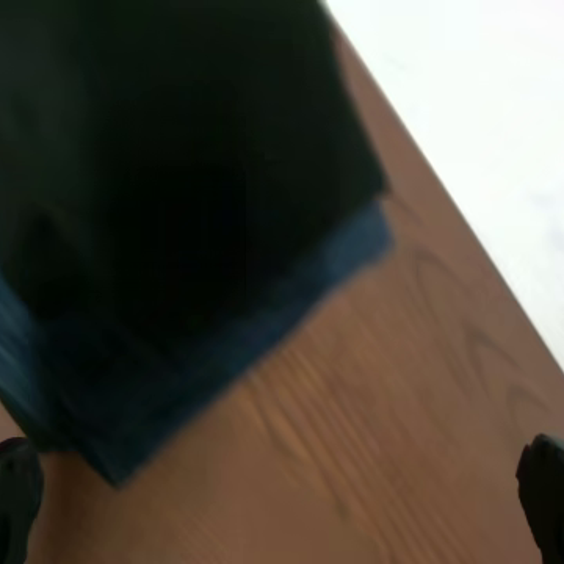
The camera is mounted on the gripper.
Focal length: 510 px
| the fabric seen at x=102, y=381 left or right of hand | Left |
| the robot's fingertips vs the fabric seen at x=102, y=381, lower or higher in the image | Lower |
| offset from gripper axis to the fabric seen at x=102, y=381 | Left 8.9 cm, down 8.3 cm |
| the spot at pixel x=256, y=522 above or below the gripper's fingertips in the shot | Below |
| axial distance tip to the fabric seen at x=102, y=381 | 13.5 cm |
